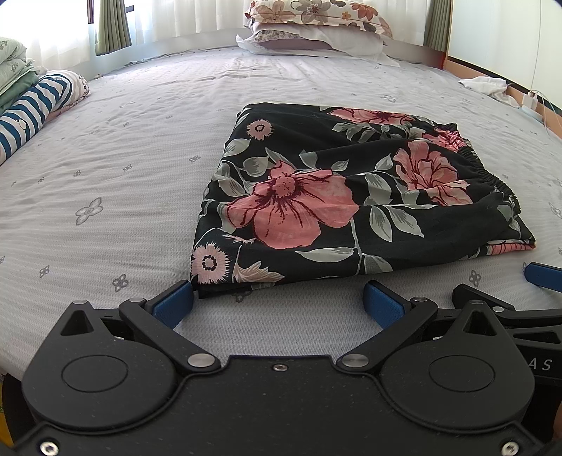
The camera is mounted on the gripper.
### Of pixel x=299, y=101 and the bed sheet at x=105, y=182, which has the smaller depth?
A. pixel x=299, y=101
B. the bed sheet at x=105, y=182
B

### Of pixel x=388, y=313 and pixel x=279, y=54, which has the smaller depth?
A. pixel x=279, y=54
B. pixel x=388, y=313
B

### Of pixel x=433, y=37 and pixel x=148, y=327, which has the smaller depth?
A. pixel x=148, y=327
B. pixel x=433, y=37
A

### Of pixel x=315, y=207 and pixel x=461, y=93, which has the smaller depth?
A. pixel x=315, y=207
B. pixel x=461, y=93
A

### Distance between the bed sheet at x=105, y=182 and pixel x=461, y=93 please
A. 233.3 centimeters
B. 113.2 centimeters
B

